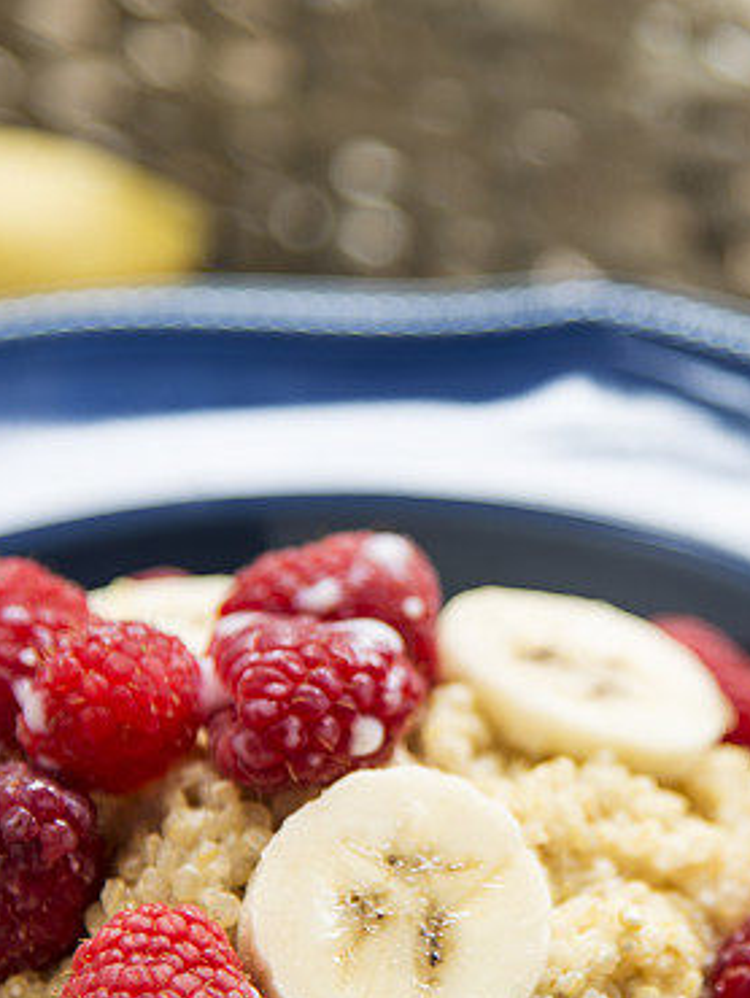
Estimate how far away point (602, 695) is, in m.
0.460
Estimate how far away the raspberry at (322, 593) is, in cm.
45.0
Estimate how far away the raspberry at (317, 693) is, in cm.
43.2
